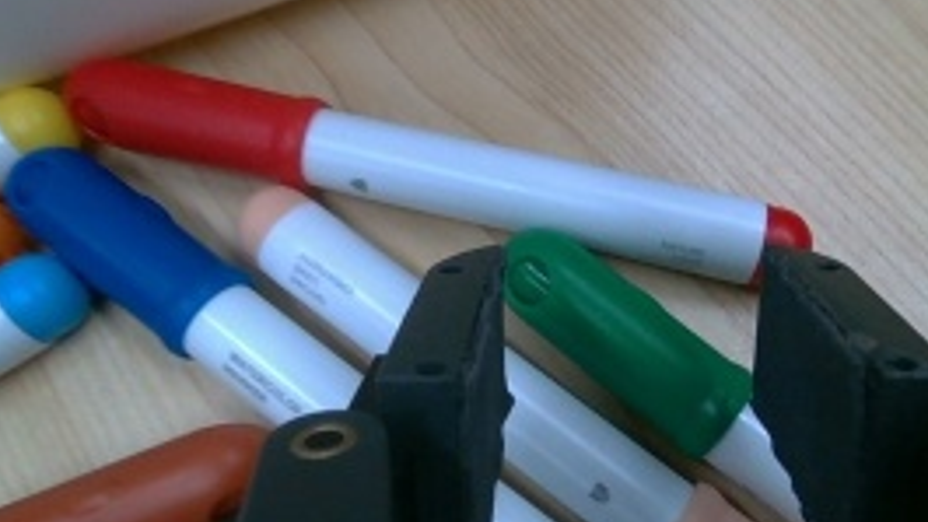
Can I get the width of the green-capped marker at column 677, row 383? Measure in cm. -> roughly 1.6 centimeters
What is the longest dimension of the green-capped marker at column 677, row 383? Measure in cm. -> roughly 4.6 centimeters
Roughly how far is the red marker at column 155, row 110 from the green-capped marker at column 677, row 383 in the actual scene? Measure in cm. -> roughly 10.2 centimeters
